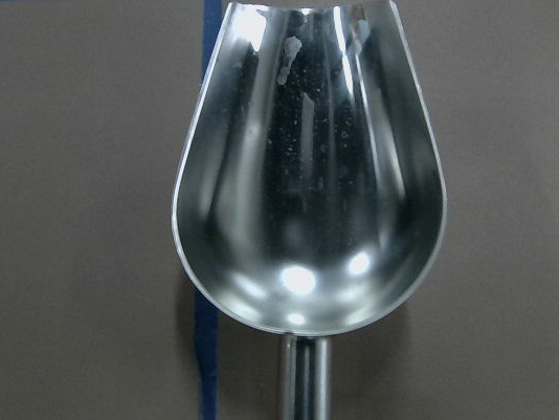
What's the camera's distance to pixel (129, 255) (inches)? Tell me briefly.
Pixel (129, 255) appears at a camera distance of 8.5 inches.
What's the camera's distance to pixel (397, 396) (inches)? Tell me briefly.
Pixel (397, 396) appears at a camera distance of 7.6 inches.
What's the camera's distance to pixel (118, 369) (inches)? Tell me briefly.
Pixel (118, 369) appears at a camera distance of 7.9 inches.
